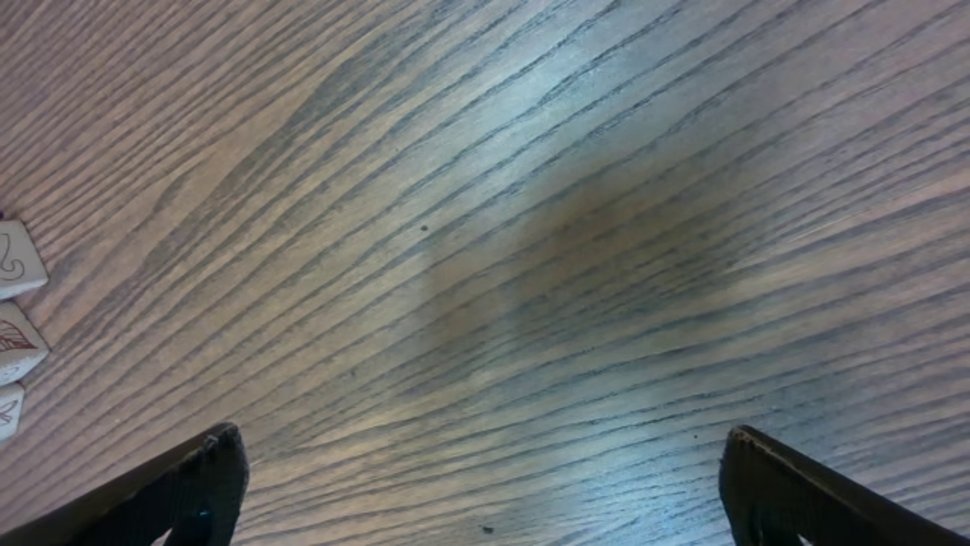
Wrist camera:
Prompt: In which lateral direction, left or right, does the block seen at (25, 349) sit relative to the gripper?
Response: Should be left.

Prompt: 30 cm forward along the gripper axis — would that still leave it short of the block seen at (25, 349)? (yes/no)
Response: no

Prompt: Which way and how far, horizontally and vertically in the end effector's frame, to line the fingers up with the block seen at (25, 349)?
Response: Move 21.6 cm left and 5.8 cm down.

